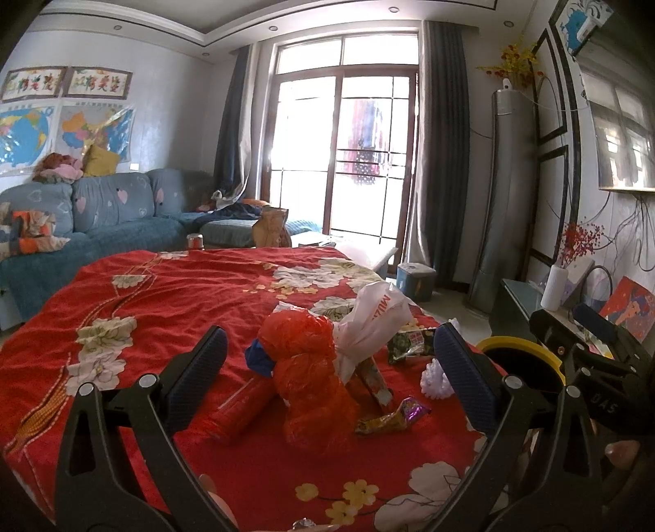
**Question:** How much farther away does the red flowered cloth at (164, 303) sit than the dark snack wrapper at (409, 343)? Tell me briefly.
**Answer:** My estimate is 2.8 inches.

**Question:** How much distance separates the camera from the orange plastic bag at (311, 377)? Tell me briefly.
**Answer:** It's about 7.3 inches away.

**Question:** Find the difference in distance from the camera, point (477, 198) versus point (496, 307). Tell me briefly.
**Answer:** Around 24.7 inches, I think.

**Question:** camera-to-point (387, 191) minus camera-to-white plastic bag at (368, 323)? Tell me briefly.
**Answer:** It's 85.1 inches deeper.

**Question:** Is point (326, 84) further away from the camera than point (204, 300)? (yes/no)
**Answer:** Yes

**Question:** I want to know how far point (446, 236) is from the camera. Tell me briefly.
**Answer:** It's about 76.8 inches away.

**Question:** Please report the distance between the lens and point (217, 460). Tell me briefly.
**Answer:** Roughly 5.9 inches from the viewpoint.

